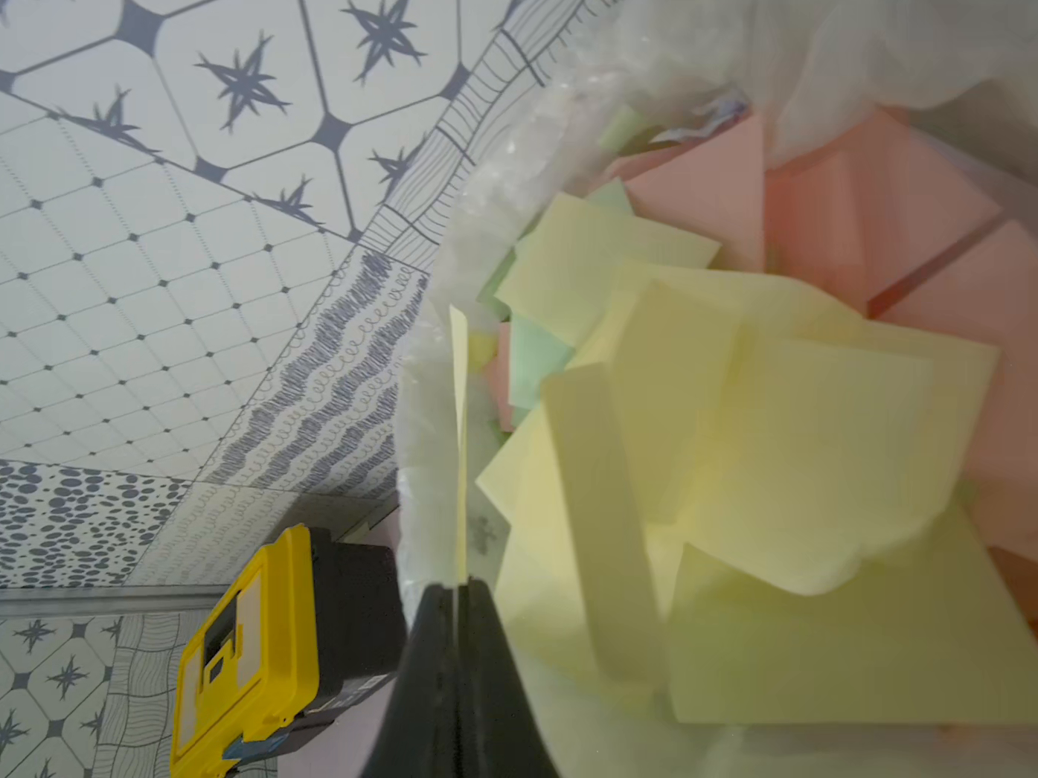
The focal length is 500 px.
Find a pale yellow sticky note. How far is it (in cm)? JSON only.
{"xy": [583, 236], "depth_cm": 20.1}
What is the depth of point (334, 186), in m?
0.356
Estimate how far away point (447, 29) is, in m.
0.296
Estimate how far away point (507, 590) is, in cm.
16.6
